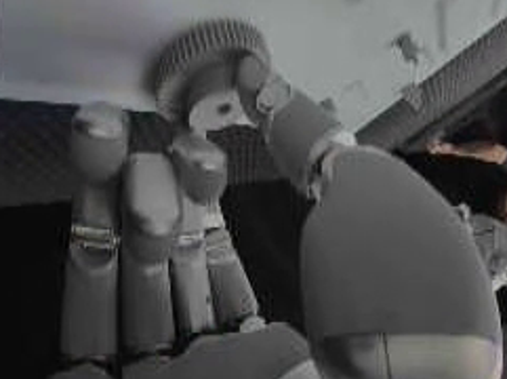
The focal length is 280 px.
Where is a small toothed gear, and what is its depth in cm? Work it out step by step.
Location: (209, 47)
Edge pixels: (156, 95), (255, 28)
Span in the image = √((255 − 156)² + (95 − 28)²) = 120 px
True span ≈ 5.2 cm
Depth = focal length × true span / span in the image = 280 × 5.2 / 120 = 12.1 cm
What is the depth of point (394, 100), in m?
0.346
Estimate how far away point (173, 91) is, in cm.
12.5
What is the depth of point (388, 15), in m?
0.166
